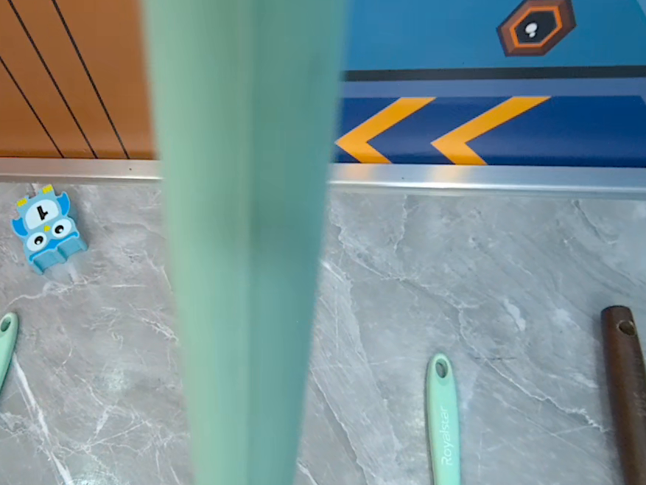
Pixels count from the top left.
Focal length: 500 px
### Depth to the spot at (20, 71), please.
The z-distance from the camera to the spot at (20, 71) is 401 millimeters.

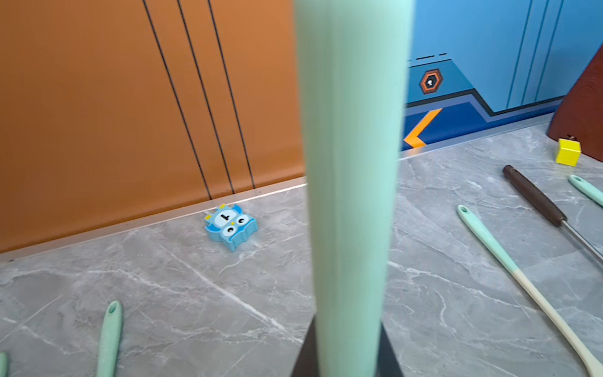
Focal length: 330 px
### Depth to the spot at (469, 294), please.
The z-distance from the camera to the spot at (469, 294) is 385 millimeters.

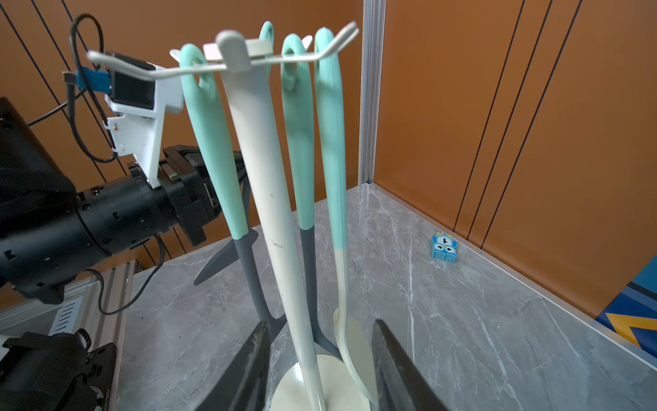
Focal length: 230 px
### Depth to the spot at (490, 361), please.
The z-distance from the camera to the spot at (490, 361) is 355 millimeters.

